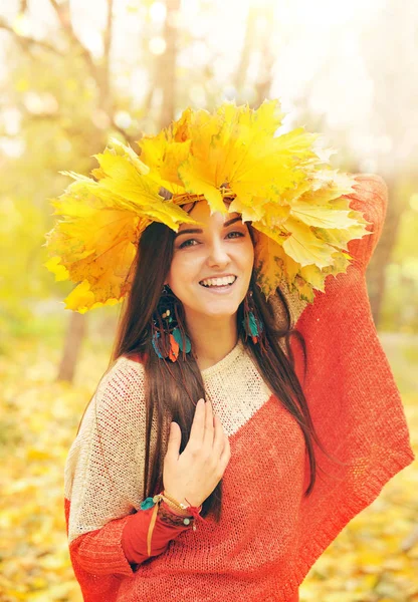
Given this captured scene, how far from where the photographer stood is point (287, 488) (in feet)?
6.47

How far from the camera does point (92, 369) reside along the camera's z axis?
9352mm

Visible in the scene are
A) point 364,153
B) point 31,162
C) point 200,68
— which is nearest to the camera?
point 364,153

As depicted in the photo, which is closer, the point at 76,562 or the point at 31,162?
the point at 76,562

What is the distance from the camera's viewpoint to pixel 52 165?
319 inches

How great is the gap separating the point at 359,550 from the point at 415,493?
3.74ft

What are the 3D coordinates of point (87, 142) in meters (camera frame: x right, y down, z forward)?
(-1.25, -1.63, 6.32)

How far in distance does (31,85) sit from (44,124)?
0.92 m

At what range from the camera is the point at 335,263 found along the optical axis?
6.18 feet

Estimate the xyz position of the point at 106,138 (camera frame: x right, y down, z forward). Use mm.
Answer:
(-950, -1498, 5668)

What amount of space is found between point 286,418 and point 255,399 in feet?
0.40

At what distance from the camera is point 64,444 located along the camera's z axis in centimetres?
562

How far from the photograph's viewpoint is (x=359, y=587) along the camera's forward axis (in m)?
3.35

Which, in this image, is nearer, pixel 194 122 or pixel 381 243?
pixel 194 122

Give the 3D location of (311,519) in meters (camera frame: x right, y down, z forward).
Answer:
(0.37, 0.78, 2.19)

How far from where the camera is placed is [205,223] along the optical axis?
6.04 ft

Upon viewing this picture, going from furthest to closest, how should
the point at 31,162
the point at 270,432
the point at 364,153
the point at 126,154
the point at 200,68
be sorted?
the point at 31,162 > the point at 200,68 > the point at 364,153 > the point at 270,432 > the point at 126,154

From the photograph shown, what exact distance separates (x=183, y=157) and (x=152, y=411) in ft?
2.47

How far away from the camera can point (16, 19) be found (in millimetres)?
4895

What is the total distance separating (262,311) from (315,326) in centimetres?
20

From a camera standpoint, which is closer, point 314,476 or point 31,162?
point 314,476

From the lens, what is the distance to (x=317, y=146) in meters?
1.87

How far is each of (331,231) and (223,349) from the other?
0.57 m
